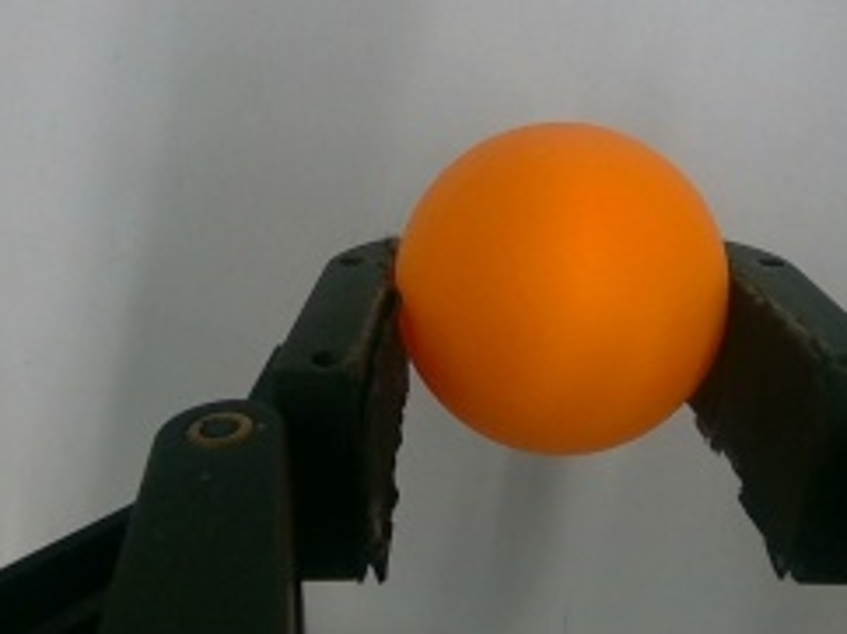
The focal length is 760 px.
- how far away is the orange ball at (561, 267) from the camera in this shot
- It's 7.2 cm away.
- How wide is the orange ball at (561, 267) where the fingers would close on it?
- Best guess: 3.5 cm.
